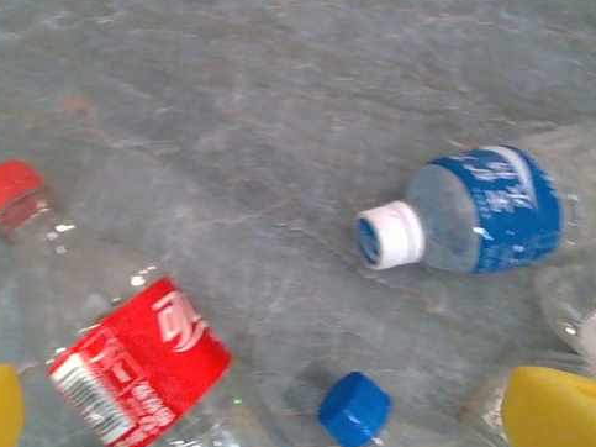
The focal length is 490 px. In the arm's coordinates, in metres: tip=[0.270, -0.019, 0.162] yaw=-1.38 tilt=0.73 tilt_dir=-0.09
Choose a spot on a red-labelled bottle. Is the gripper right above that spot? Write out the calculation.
Red-labelled bottle: pixel (132, 375)
Where the gripper would land: (204, 362)
Offset right in the image ≈ -0.026 m
Offset up in the image ≈ -0.004 m
Image right, in the arm's axes = (cos(yaw), sin(yaw)) = (cos(-1.38), sin(-1.38)) = (0.190, -0.982)
Image up, in the arm's axes = (-sin(yaw), cos(yaw)) = (0.982, 0.190)
Move = offset right * image right + offset up * image up = -0.026 * (0.190, -0.982) + (-0.004) * (0.982, 0.190) = (-0.009, 0.025) m
Target = tip + move = (0.270, -0.019) + (-0.009, 0.025) = (0.261, 0.006) m
Length of the move = sqrt((-0.009)^2 + 0.025^2) = 0.027 m
Lined up (within 0.02 m)? 0.027 >= 0.02, so no
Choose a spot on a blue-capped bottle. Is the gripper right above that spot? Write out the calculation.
Blue-capped bottle: pixel (354, 410)
Where the gripper would land: (204, 362)
Offset right in the image ≈ 0.065 m
Offset up in the image ≈ -0.022 m
Image right, in the arm's axes = (cos(yaw), sin(yaw)) = (cos(-1.38), sin(-1.38)) = (0.190, -0.982)
Image up, in the arm's axes = (-sin(yaw), cos(yaw)) = (0.982, 0.190)
Move = offset right * image right + offset up * image up = 0.065 * (0.190, -0.982) + (-0.022) * (0.982, 0.190) = (-0.009, -0.068) m
Target = tip + move = (0.270, -0.019) + (-0.009, -0.068) = (0.261, -0.087) m
Length of the move = sqrt((-0.009)^2 + (-0.068)^2) = 0.069 m
Lined up (within 0.02 m)? 0.069 >= 0.02, so no
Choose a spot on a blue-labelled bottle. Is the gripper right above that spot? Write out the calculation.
Blue-labelled bottle: pixel (484, 209)
Where the gripper would land: (204, 362)
Offset right in the image ≈ 0.125 m
Offset up in the image ≈ 0.064 m
Image right, in the arm's axes = (cos(yaw), sin(yaw)) = (cos(-1.38), sin(-1.38)) = (0.190, -0.982)
Image up, in the arm's axes = (-sin(yaw), cos(yaw)) = (0.982, 0.190)
Move = offset right * image right + offset up * image up = 0.125 * (0.190, -0.982) + 0.064 * (0.982, 0.190) = (0.087, -0.111) m
Target = tip + move = (0.270, -0.019) + (0.087, -0.111) = (0.357, -0.130) m
Length of the move = sqrt(0.087^2 + (-0.111)^2) = 0.141 m
Lined up (within 0.02 m)? 0.141 >= 0.02, so no
